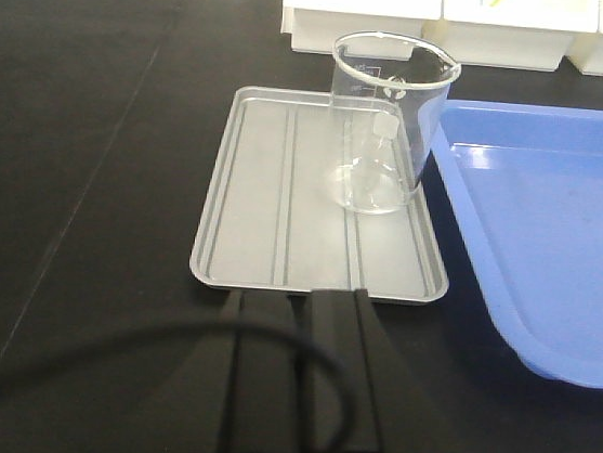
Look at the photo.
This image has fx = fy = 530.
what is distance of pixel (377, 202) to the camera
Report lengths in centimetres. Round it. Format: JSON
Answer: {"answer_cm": 35}
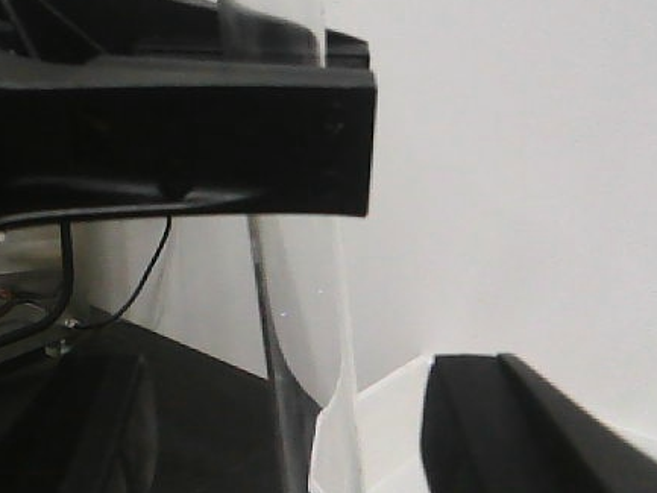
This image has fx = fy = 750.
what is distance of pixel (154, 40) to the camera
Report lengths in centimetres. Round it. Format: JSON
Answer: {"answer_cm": 20}
